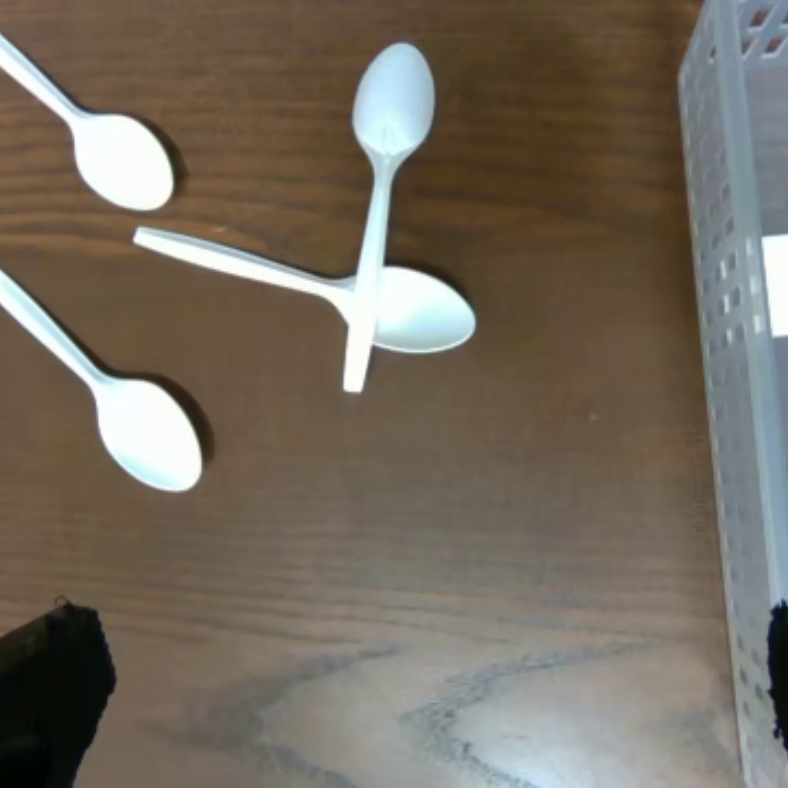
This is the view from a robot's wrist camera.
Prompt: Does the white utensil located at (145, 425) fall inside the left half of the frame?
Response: yes

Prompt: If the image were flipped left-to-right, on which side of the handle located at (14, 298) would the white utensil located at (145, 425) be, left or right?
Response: left

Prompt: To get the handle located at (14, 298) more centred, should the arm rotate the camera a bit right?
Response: no

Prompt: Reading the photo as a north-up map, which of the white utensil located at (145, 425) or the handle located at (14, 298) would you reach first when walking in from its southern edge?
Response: the white utensil

